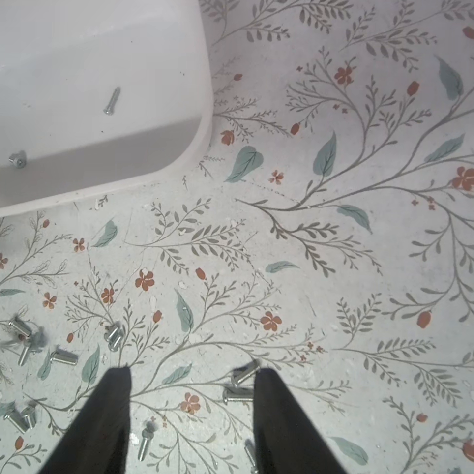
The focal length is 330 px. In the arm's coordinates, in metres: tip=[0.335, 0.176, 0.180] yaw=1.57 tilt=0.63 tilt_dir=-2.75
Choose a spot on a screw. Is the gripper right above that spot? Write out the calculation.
Screw: pixel (241, 375)
Where the gripper would land: (248, 295)
Error right in the image: about -0.006 m
Error up in the image: about -0.056 m
Image right, in the arm's axes = (cos(yaw), sin(yaw)) = (cos(1.57), sin(1.57)) = (0.001, 1.000)
Image up, in the arm's axes = (-sin(yaw), cos(yaw)) = (-1.000, 0.001)
Move = error right * image right + error up * image up = -0.006 * (0.001, 1.000) + (-0.056) * (-1.000, 0.001) = (0.056, -0.006) m
Target = tip + move = (0.335, 0.176) + (0.056, -0.006) = (0.391, 0.170) m
Length of the move = sqrt(0.056^2 + (-0.006)^2) = 0.056 m
Lined up (within 0.02 m)? 0.056 >= 0.02, so no
